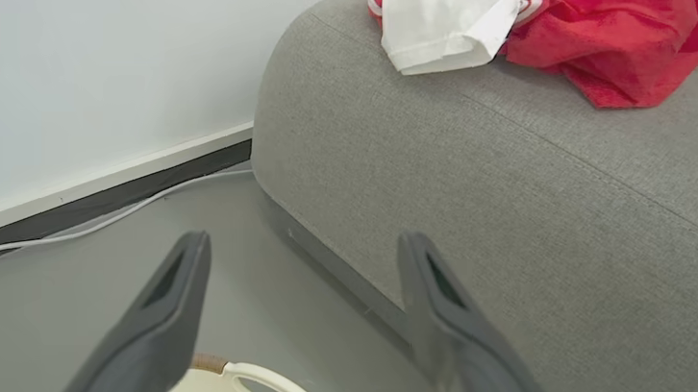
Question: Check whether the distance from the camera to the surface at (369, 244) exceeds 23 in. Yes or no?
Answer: No.

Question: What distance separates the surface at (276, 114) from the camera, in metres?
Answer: 0.484 m.

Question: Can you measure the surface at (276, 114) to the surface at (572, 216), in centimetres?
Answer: 28.7 cm.

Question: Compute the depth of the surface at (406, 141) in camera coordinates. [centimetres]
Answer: 39.0 cm.

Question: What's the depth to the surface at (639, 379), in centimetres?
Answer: 32.2 cm.

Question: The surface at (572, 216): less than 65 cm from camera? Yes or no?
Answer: Yes.

